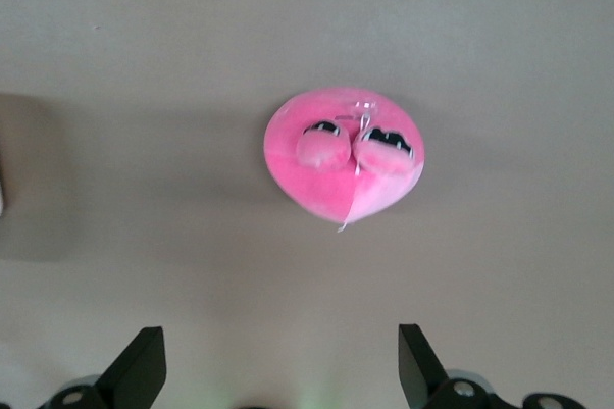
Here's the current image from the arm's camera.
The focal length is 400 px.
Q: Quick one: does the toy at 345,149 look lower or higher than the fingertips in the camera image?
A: The toy at 345,149 is higher in the camera image.
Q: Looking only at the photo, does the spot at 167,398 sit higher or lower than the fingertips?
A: In the photo, the spot at 167,398 appears lower than the fingertips.
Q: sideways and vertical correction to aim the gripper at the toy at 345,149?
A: 4.4cm right and 7.1cm up should do it.
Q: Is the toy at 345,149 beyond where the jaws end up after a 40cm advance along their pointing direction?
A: No.
